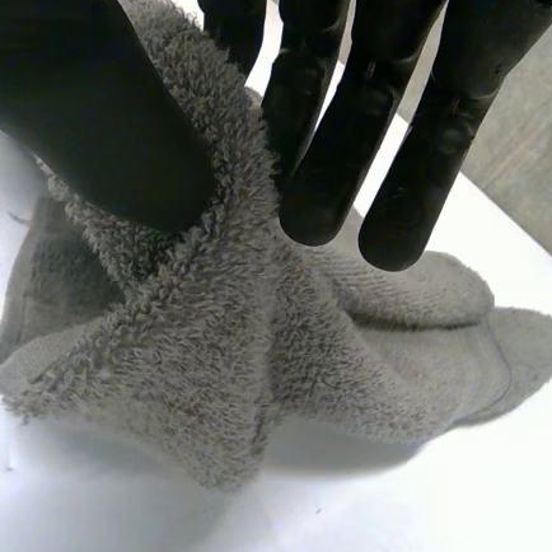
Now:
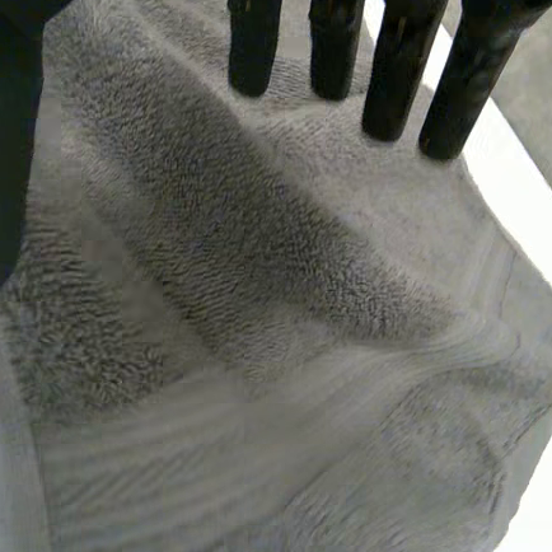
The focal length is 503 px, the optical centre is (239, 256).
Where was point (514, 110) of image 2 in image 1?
[522, 214]
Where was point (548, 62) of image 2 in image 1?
[543, 171]
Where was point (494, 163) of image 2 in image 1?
[523, 270]
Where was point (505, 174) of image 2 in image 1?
[536, 278]
